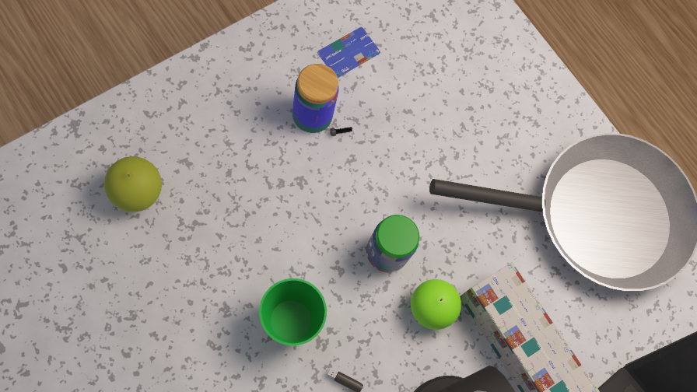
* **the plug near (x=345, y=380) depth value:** 42 inches
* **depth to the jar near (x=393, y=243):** 41 inches
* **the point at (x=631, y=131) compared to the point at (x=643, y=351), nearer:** The point at (x=643, y=351)
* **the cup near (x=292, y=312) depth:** 43 inches
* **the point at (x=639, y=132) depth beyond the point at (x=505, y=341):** 49 inches
